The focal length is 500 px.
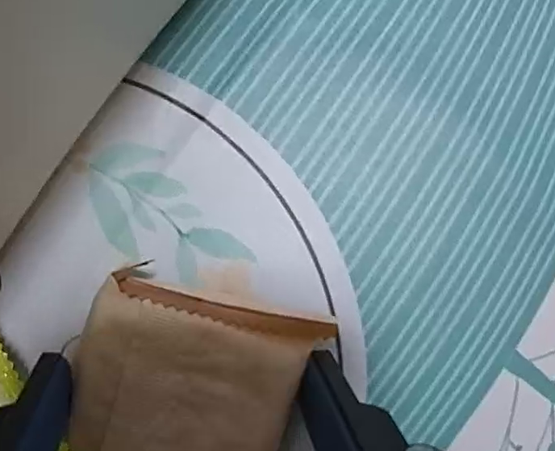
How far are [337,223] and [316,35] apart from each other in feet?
0.196

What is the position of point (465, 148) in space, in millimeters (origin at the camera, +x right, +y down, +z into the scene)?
(61, -24, 150)

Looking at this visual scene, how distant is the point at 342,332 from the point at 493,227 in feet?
0.193

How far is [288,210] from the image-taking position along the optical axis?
145 millimetres

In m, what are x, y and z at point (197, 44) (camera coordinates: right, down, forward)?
(-0.024, -0.058, 0.149)

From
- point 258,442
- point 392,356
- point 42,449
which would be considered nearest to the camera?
point 42,449

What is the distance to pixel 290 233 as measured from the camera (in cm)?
14.5

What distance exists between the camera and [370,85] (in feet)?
0.490

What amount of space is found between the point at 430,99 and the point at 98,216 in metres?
0.110

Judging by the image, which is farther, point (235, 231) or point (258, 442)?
point (235, 231)

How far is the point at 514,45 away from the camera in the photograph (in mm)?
156

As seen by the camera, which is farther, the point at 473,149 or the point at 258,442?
the point at 473,149

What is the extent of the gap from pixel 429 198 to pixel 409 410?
6.4 centimetres

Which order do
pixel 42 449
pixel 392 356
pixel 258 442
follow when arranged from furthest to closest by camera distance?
pixel 392 356 > pixel 258 442 > pixel 42 449

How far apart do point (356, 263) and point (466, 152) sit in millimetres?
51

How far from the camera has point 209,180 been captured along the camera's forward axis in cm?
14.4

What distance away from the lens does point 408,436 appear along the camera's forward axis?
14.0 centimetres

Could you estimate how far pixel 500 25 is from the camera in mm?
157

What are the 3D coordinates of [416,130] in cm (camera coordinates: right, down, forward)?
(4.4, -2.9, 14.9)

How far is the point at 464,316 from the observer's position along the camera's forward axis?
0.145 m

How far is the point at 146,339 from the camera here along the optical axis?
119 millimetres

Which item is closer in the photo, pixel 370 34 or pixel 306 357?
pixel 306 357

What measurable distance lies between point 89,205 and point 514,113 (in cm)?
14.3
